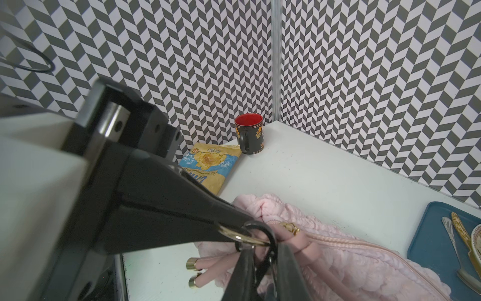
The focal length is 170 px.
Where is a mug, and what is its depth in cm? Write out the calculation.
Pixel: (249, 146)
Edge pixels: (236, 133), (263, 133)
Size in the image = 263 - 236 = 27 px
Actual size: about 9.1 cm
Distance from the camera = focal length * actual size / size in the image = 170 * 9.1 / 27 = 57.3 cm
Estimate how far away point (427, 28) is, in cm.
35.4
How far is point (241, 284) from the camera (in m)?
0.066
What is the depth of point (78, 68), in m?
0.387
